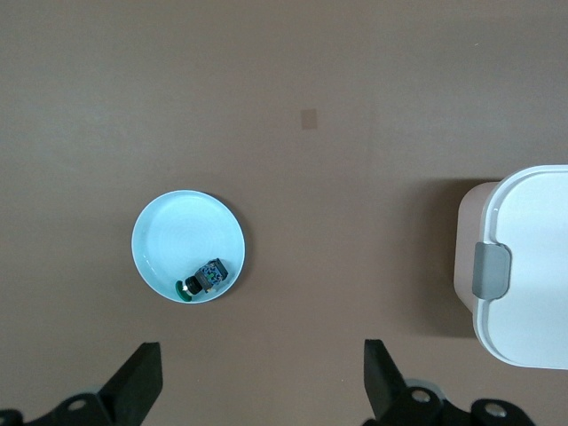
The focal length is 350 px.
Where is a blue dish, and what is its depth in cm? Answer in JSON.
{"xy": [177, 231], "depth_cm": 56.3}
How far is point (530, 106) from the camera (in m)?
0.502
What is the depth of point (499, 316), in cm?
39.0
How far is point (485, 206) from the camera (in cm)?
38.7
